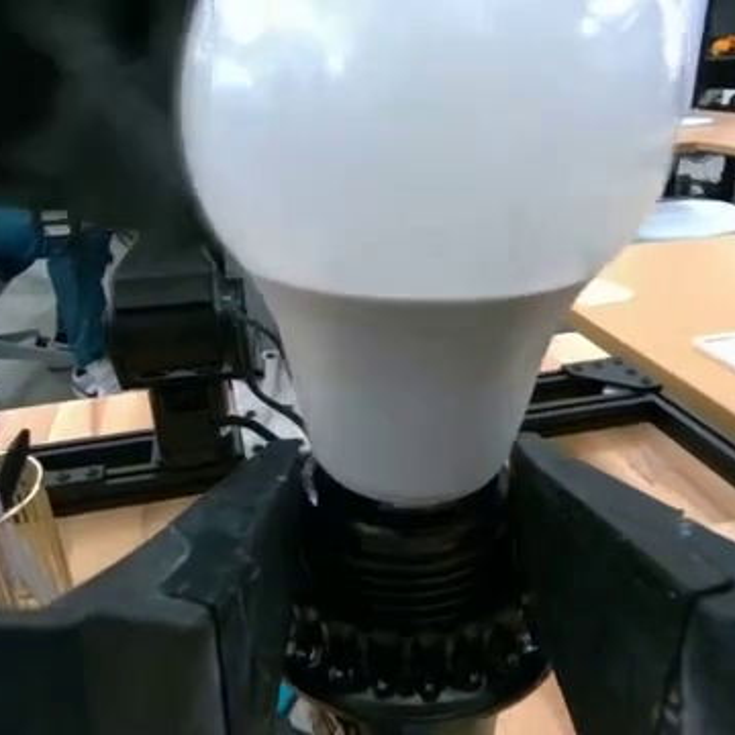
Vertically, in the tool's frame, how far is it from the tool tip's line to the lightbulb @ (437, 194)? Round it.
Answer: 5 cm up
What is the distance between the camera and the lightbulb @ (437, 194)? Round it.
Answer: approximately 6 cm
